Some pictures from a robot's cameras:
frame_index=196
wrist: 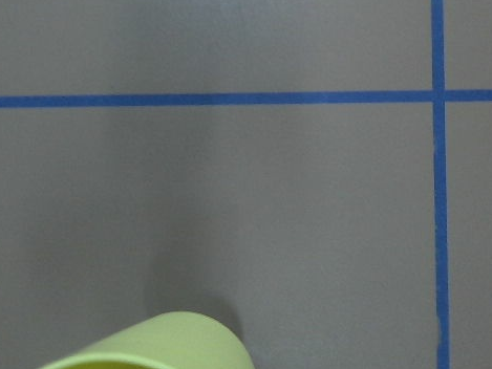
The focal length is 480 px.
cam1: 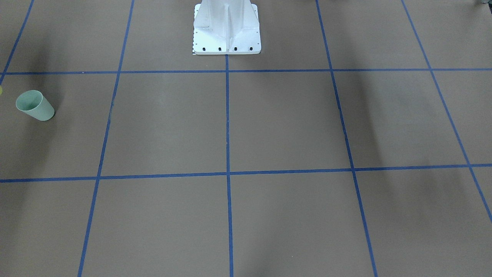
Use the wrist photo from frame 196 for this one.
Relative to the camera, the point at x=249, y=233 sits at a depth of 0.381 m.
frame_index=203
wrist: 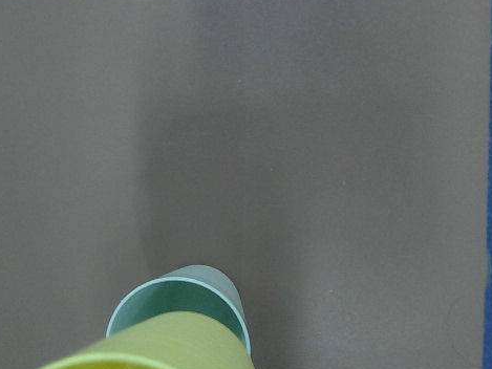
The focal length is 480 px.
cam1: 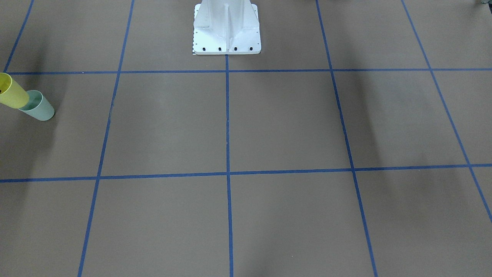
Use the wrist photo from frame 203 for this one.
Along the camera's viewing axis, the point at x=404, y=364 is 0.320 m out.
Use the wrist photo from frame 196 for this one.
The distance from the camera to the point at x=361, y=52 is 0.384 m.
